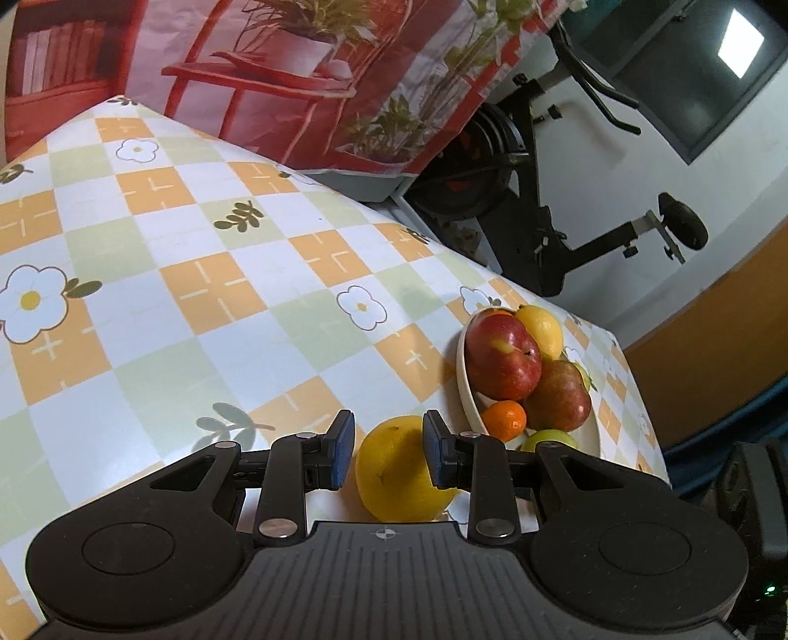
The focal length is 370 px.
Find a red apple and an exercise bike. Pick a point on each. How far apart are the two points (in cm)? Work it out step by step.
Red apple: pixel (502, 354), depth ≈ 25.6 cm
Exercise bike: pixel (466, 183), depth ≈ 123.8 cm
Difference in the image plane ≈ 59.5 cm
Depth difference = 123.8 - 25.6 = 98.2 cm
Total distance = √(difference in the image plane² + depth difference²) = √(59.5² + 98.2²) = 114.8 cm
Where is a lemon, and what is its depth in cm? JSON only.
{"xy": [540, 323], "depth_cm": 32.5}
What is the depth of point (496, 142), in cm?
110.7
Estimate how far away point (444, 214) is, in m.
1.349
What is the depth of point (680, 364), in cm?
71.3
